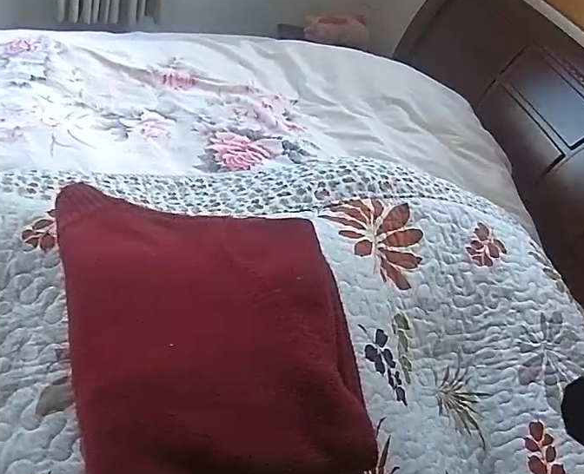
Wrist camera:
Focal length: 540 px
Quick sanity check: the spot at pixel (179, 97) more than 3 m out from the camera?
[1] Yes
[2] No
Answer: 2
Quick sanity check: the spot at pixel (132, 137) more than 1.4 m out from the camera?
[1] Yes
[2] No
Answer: 2
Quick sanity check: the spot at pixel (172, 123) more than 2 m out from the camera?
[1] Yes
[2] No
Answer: 2
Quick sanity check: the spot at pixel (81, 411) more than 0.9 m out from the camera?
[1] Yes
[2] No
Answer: 2
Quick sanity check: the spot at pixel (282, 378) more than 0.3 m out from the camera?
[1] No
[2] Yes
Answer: 2
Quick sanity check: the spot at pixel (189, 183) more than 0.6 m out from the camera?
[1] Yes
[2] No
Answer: 1
